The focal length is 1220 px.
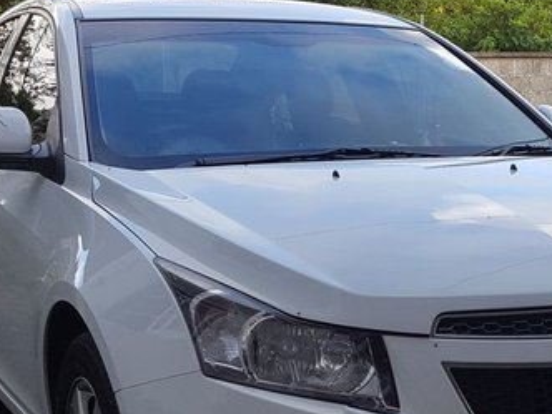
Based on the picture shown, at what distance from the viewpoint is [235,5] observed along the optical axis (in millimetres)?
4559

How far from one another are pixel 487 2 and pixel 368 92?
13529 millimetres

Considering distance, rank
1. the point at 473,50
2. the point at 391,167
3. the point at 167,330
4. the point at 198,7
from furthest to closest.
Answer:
the point at 473,50
the point at 198,7
the point at 391,167
the point at 167,330

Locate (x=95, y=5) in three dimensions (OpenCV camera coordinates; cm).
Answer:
(-62, -70, 442)

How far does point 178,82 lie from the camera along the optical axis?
4.03 metres

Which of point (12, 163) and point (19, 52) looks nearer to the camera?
point (12, 163)

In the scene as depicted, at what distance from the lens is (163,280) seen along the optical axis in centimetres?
299

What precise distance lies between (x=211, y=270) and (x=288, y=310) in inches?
10.2

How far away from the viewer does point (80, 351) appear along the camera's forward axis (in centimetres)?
332

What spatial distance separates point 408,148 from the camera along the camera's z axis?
3915 millimetres

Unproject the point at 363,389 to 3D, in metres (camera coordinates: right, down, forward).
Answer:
(0.19, 0.41, 2.69)

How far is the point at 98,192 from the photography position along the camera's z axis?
3.49 meters

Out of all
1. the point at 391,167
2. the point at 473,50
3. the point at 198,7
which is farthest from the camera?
the point at 473,50

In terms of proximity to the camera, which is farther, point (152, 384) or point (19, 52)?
point (19, 52)

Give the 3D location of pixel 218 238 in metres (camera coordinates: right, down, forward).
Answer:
(-0.14, 0.08, 3.00)

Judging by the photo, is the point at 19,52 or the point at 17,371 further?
the point at 19,52

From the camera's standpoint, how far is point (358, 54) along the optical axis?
14.4ft

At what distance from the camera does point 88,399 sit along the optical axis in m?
3.40

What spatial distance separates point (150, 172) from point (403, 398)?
3.95ft

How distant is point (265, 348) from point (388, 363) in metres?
0.29

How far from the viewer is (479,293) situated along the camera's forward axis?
2.72 m

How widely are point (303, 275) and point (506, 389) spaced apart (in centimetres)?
53

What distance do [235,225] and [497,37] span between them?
1383 cm
